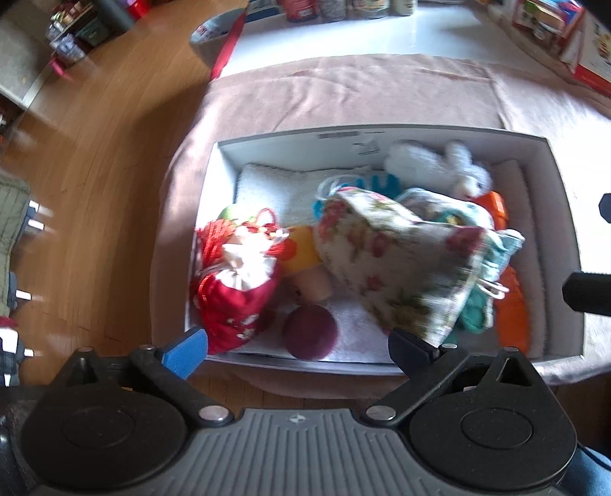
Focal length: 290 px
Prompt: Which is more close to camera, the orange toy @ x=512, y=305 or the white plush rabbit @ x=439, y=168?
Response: Should be the orange toy.

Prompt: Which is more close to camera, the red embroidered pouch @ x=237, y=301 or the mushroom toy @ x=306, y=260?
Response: Should be the red embroidered pouch.

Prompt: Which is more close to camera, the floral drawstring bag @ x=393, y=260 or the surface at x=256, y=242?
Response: Should be the floral drawstring bag @ x=393, y=260.

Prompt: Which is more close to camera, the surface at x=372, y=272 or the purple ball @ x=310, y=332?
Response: Should be the surface at x=372, y=272.

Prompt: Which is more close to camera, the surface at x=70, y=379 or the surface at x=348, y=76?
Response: Should be the surface at x=70, y=379.

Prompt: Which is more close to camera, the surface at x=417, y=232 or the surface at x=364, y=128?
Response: Should be the surface at x=417, y=232.

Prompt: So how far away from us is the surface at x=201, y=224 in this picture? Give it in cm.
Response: About 23.4 centimeters.

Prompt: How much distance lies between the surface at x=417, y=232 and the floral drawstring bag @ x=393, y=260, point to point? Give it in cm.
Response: roughly 2.0 centimeters

